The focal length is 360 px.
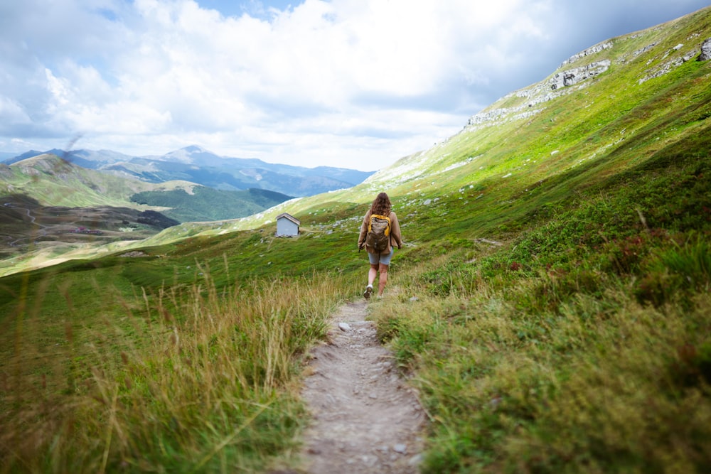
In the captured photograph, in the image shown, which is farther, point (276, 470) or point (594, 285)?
point (594, 285)

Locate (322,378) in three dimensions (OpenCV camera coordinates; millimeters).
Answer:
(-481, 2058, 5254)

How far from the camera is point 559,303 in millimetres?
5441

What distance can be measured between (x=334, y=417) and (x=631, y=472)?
2.85m

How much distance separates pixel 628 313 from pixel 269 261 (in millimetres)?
58227

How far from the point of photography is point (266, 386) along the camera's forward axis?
4.25 metres

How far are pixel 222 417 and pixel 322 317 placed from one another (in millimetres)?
3968

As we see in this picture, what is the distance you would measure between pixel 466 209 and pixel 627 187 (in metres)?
47.9

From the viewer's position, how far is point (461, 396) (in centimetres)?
386

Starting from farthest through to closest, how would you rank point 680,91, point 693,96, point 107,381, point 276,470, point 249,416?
point 680,91 > point 693,96 > point 107,381 > point 249,416 > point 276,470

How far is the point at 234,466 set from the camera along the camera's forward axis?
3113mm

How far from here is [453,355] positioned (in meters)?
4.76

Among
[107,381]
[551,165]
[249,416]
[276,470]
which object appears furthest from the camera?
[551,165]

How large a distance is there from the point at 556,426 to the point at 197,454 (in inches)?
120

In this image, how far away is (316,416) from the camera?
4.15 metres

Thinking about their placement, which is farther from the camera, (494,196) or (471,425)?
(494,196)

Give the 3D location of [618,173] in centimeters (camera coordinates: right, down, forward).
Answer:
(1486, -357, 2038)

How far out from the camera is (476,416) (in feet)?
11.1

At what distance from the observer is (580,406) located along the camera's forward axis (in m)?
2.89

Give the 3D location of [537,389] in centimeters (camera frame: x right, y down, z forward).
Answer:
(170, 143, 338)

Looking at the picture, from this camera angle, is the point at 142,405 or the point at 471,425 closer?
the point at 471,425

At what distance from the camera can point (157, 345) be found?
6.44 m

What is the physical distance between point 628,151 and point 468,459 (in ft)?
119
